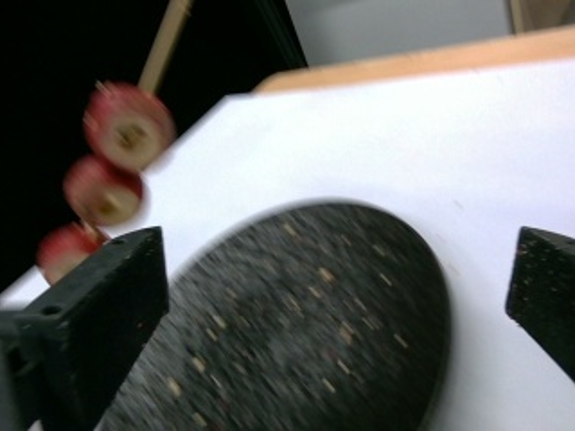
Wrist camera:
Tell me which of the spot at (374, 275) and the spot at (468, 63) sits nearer to the lens. Answer: the spot at (374, 275)
What depth would a depth sensor at the camera report for the spot at (448, 254)? Answer: 21.8 cm
Tell me which of the spot at (94, 209) and the spot at (300, 370) is more distant from the lens. Answer: the spot at (300, 370)
